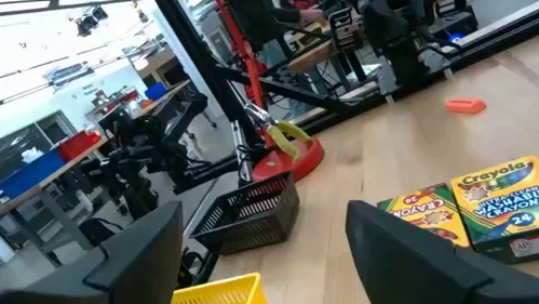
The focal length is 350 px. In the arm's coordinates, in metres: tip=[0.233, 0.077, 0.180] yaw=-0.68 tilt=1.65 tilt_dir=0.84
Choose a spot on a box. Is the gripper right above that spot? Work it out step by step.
Box: pixel (522, 213)
Going straight down, the gripper lands: below the image
Gap right in the image ≈ 0.144 m
Gap up in the image ≈ 0.148 m
Image right, in the arm's axes = (cos(yaw), sin(yaw)) = (cos(-0.68), sin(-0.68)) = (0.778, -0.629)
Image up, in the arm's axes = (-sin(yaw), cos(yaw)) = (0.629, 0.778)
Move = gap right × image right + gap up × image up = 0.144 × (0.778, -0.629) + 0.148 × (0.629, 0.778) = (0.205, 0.025) m
Target = tip + move = (0.233, 0.077) + (0.205, 0.025) = (0.438, 0.102) m
Length of the move = √(0.205² + 0.025²) = 0.207 m
Lined up (within 0.02 m)? 0.207 ≥ 0.02, so no
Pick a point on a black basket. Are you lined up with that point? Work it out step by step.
Black basket: pixel (248, 233)
Going straight down, the gripper lands: below the image
Gap right in the image ≈ -0.086 m
Gap up in the image ≈ 0.321 m
Image right, in the arm's axes = (cos(yaw), sin(yaw)) = (cos(-0.68), sin(-0.68)) = (0.778, -0.629)
Image up, in the arm's axes = (-sin(yaw), cos(yaw)) = (0.629, 0.778)
Move = gap right × image right + gap up × image up = -0.086 × (0.778, -0.629) + 0.321 × (0.629, 0.778) = (0.135, 0.304) m
Target = tip + move = (0.233, 0.077) + (0.135, 0.304) = (0.368, 0.381) m
Length of the move = √(0.135² + 0.304²) = 0.333 m
Lined up (within 0.02 m)? 0.333 ≥ 0.02, so no
